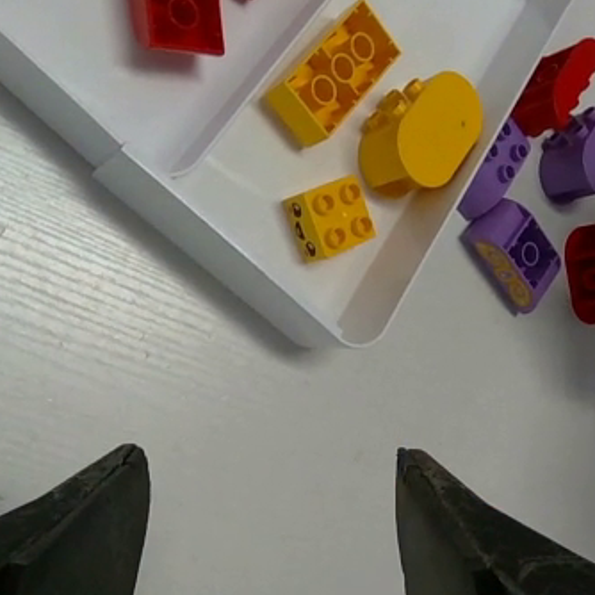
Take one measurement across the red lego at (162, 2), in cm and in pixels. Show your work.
Physical size ≈ 3.6 cm
Edge pixels: (130, 2), (220, 2)
Size in the image = 220 - 130 = 90 px
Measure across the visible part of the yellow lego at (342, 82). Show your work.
Physical size ≈ 3.1 cm
Edge pixels: (312, 52), (361, 101)
Size in the image = √((361 - 312)² + (101 - 52)²) = 69 px
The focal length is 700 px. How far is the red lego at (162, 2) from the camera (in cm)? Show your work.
Depth = focal length × physical size / size in the image = 700 × 3.6 / 90 = 28.0 cm
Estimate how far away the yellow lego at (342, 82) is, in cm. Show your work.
Depth = focal length × physical size / size in the image = 700 × 3.1 / 69 = 31.4 cm
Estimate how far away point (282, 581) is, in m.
0.340
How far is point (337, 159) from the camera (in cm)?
34.4
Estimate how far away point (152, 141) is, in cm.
29.5
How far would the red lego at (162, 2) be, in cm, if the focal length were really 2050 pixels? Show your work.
Depth = focal length × physical size / size in the image = 2050 × 3.6 / 90 = 82.0 cm
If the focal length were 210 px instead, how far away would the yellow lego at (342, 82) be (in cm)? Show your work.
Depth = focal length × physical size / size in the image = 210 × 3.1 / 69 = 9.4 cm
